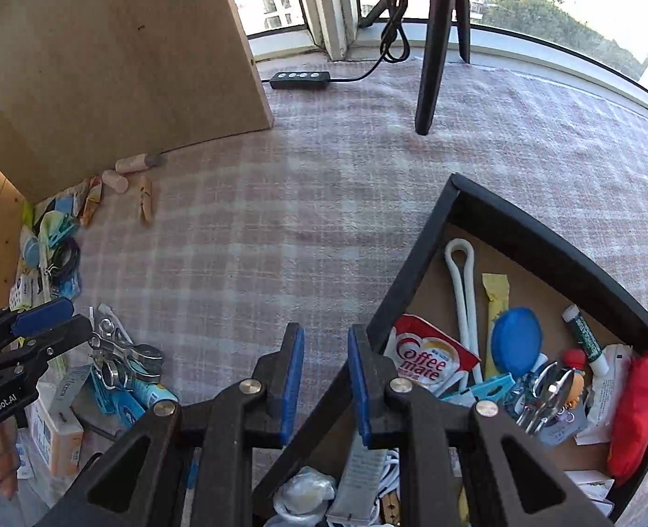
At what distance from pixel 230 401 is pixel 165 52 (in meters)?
0.27

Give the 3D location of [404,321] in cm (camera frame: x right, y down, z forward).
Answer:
(4.6, 3.3, 15.7)

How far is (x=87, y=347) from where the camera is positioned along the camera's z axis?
208 millimetres

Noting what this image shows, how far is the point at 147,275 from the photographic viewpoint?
0.715 feet

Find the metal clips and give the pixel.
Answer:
(123, 357)

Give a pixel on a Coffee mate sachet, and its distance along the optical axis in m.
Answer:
[426, 358], 0.152 m

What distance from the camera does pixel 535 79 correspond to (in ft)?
0.70

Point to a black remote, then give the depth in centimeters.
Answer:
[298, 79], 24.1 centimeters

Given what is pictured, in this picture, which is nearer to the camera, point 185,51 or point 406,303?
point 406,303

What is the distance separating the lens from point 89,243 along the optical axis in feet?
0.81

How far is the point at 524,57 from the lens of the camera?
0.729 ft

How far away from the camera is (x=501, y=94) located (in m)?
0.21

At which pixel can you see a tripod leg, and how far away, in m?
[436,58], 0.172 m

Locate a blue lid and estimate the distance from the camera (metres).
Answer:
[515,341], 0.149 metres

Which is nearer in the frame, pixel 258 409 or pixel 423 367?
pixel 258 409

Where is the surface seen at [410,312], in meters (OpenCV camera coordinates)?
(0.055, 0.031, 0.175)

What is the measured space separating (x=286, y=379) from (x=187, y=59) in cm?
26.1

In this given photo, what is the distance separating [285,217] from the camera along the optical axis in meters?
0.21

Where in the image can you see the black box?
(571, 253)

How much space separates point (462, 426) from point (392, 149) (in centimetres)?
20.2

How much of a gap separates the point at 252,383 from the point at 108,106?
12.76 inches

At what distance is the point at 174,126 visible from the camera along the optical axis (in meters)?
0.25
